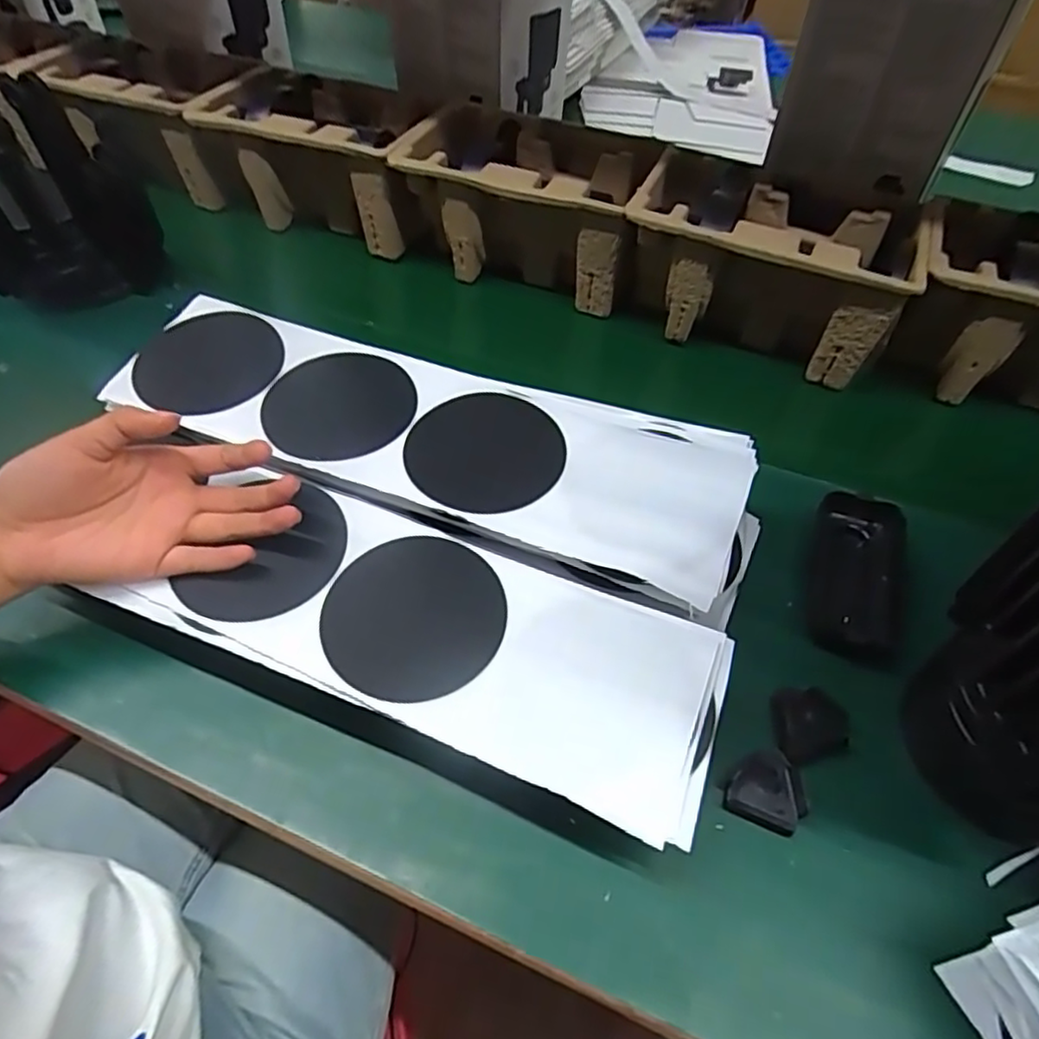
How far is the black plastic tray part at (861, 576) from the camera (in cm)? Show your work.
Endpoints: (860, 496), (850, 657)
Physical size ≈ 10.2 cm
Size in pixels = √((860 − 850)² + (657 − 496)²) = 161 px
Focal length ≈ 640 px
Depth = focal length × physical size / size in pixels = 640 × 10.2 / 161 = 40.5 cm
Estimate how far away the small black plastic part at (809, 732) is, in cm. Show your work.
Endpoints: (809, 687), (809, 765)
Physical size ≈ 4.2 cm
Size in pixels = 765 − 687 = 78 px
Depth = focal length × physical size / size in pixels = 640 × 4.2 / 78 = 34.5 cm
